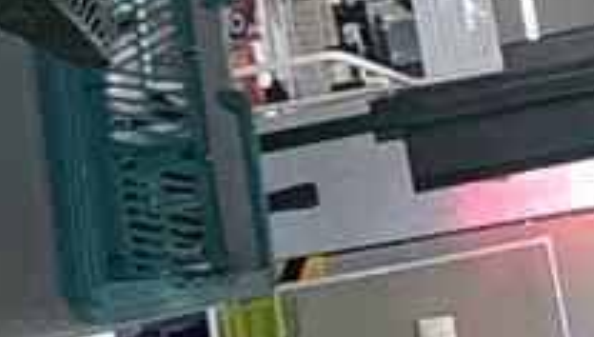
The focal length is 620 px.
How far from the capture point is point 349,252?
228.9 cm

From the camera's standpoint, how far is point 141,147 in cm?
57.6

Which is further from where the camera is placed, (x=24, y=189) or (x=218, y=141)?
(x=218, y=141)

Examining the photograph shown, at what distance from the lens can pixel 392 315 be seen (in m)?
2.18

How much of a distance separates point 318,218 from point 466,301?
62.4cm

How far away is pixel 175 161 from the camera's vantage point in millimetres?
567

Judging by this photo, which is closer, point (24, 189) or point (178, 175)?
point (24, 189)

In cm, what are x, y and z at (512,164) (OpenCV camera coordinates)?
(55.8, -1.1, 156.1)

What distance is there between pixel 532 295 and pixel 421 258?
1.361 ft

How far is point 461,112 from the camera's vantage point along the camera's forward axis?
1502 millimetres

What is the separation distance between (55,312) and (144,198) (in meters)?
0.31

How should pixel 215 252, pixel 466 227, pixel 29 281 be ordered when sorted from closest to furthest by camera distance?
pixel 29 281 → pixel 215 252 → pixel 466 227

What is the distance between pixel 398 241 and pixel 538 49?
0.94 m

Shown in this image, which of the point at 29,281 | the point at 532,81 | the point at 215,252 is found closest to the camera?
the point at 29,281

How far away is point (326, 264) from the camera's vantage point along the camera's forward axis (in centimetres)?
229.0

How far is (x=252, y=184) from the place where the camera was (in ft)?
1.81

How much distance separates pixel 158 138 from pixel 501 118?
113.7 centimetres

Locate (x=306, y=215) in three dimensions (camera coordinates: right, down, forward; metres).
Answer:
(0.043, 0.181, 2.335)

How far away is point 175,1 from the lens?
0.58m

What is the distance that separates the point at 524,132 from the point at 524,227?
0.74 m

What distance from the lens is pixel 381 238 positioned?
2.27 metres

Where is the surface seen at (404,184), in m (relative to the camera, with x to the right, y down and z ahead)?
(0.401, 0.061, 2.280)

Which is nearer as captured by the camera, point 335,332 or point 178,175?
point 178,175
